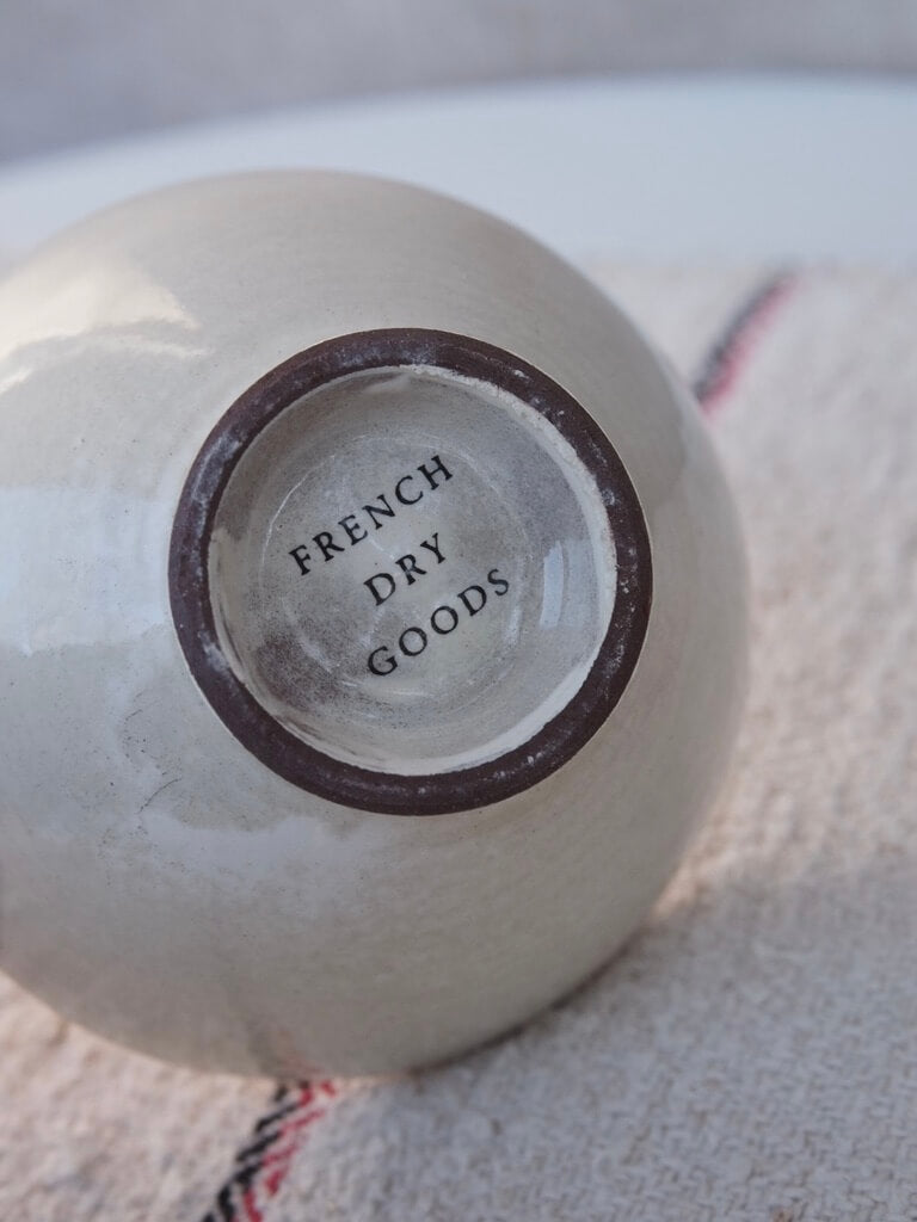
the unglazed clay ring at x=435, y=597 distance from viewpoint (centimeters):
28.2
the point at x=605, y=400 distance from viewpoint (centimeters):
28.6
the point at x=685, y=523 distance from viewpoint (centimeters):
29.3
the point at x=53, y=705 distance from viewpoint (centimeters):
27.1
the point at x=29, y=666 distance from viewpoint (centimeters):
27.1
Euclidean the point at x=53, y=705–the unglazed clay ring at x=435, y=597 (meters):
0.049
